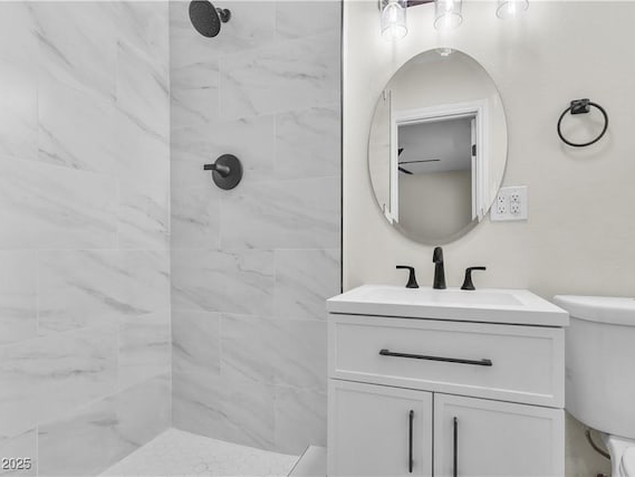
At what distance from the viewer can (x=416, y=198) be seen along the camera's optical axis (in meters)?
1.41

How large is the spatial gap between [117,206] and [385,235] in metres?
1.12

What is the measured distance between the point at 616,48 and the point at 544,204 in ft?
1.82

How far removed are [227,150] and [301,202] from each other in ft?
1.48

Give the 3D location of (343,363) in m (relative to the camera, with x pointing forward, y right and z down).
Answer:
(1.05, 0.08, 0.36)

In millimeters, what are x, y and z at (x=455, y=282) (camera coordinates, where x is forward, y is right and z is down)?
(1354, 523, 164)

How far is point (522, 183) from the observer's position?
1.28 meters

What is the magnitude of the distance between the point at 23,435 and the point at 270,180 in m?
1.23

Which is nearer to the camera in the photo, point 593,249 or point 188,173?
point 593,249

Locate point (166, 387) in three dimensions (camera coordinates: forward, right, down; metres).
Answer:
(1.76, -0.73, 0.72)

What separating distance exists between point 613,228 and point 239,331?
148 centimetres

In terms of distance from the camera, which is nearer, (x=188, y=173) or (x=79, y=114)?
(x=79, y=114)

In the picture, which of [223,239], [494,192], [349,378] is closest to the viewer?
[349,378]

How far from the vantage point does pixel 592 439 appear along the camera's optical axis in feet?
3.88

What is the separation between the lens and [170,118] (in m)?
1.79

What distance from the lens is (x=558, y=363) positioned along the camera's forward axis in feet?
2.82

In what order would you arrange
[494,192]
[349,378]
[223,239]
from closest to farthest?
[349,378] < [494,192] < [223,239]

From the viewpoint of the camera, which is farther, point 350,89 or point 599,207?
point 350,89

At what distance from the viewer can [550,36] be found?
125 centimetres

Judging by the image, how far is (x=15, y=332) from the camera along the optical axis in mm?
1168

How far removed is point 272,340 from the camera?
1.58m

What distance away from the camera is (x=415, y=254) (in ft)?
4.62

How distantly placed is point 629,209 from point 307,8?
1.43m
